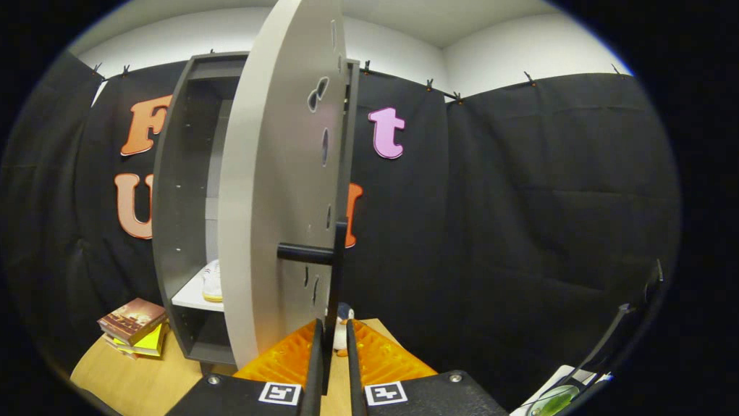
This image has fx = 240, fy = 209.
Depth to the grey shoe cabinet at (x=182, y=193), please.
42.4 cm.
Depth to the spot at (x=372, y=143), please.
104.9 cm.
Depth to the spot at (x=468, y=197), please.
111.8 cm.
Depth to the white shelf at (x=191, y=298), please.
36.0 cm.
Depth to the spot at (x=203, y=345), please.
39.9 cm.
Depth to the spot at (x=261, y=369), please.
7.0 cm.
